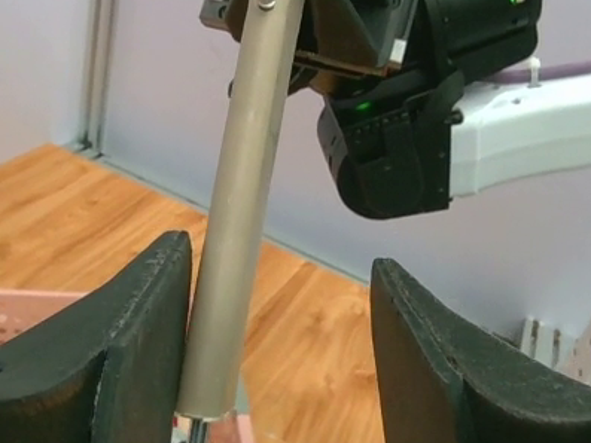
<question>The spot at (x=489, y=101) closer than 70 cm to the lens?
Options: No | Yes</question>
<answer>Yes</answer>
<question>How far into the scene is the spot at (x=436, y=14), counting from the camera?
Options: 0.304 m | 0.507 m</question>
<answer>0.304 m</answer>
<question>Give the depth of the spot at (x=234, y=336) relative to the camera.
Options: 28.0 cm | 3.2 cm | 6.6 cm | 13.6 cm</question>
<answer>13.6 cm</answer>
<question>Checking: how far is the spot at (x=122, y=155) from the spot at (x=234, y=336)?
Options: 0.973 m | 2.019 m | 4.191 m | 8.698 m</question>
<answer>0.973 m</answer>
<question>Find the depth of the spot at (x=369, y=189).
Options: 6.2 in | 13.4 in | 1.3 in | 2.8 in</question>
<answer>13.4 in</answer>
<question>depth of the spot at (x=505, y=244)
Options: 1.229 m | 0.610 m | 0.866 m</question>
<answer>0.866 m</answer>
